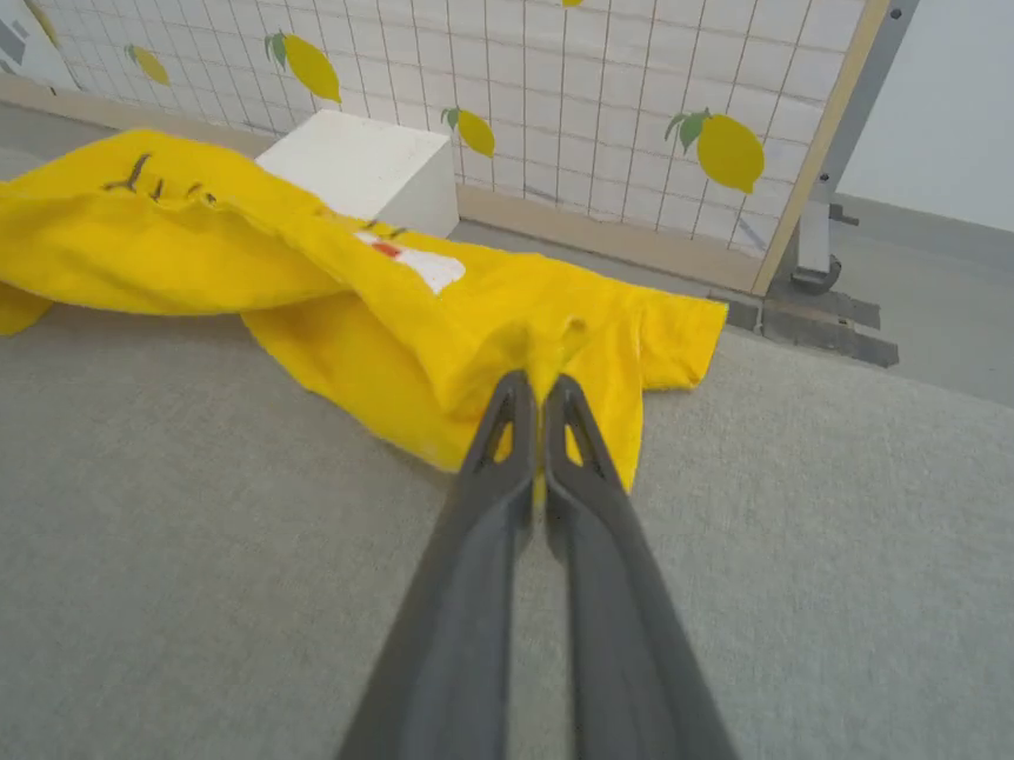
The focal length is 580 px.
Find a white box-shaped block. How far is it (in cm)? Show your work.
Pixel: (368, 164)
Edge pixels: (271, 146), (455, 189)
Span in pixels = √((455 - 271)² + (189 - 146)²) = 189 px
True span ≈ 25.9 cm
Depth = focal length × true span / span in pixels = 580 × 25.9 / 189 = 79.5 cm
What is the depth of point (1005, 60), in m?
0.645
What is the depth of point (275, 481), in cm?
21.9
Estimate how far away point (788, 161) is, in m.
0.658
